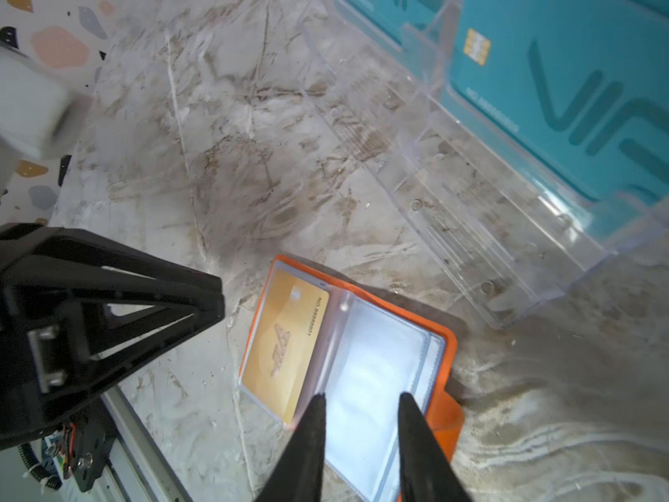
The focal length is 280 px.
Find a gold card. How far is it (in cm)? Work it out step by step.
Position in the image: (293, 306)
Opposite edges: (264, 404), (302, 279)
Size in the image = √((302 − 264)² + (404 − 279)²) = 131 px
Physical size ≈ 8.5 cm
Distance from the camera = focal length × physical size ÷ size in the image = 280 × 8.5 ÷ 131 = 18.2 cm
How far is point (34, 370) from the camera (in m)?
0.112
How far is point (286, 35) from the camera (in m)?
0.253
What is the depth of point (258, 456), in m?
0.209
